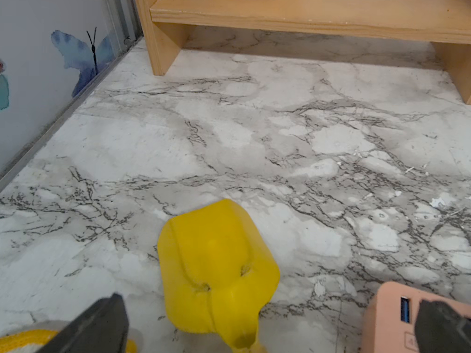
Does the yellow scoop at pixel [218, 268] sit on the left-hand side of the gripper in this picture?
yes
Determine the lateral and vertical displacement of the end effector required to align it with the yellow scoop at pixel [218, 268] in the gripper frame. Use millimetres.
29 to the left, then 55 down
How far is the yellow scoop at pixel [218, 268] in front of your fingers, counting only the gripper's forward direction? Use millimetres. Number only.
65
